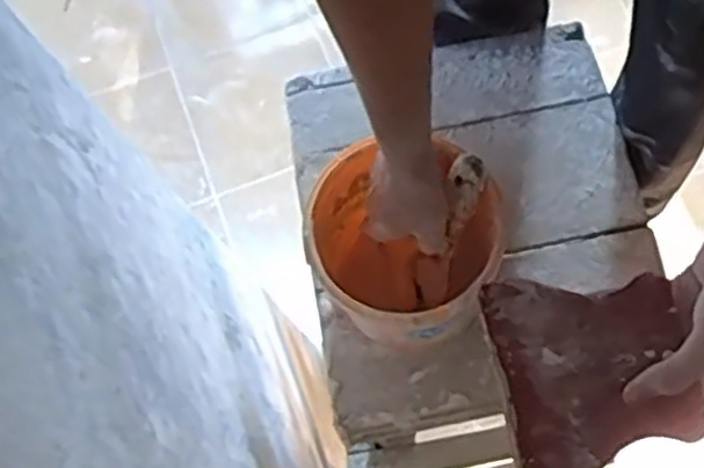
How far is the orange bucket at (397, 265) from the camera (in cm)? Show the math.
Opposite edges: (434, 134), (434, 344)
Actual size ≈ 19.3 cm
Size in pixels = 344 - 134 = 210 px
Focal length ≈ 810 px
Distance from the camera = focal length · actual size / size in pixels = 810 · 19.3 / 210 = 74.4 cm
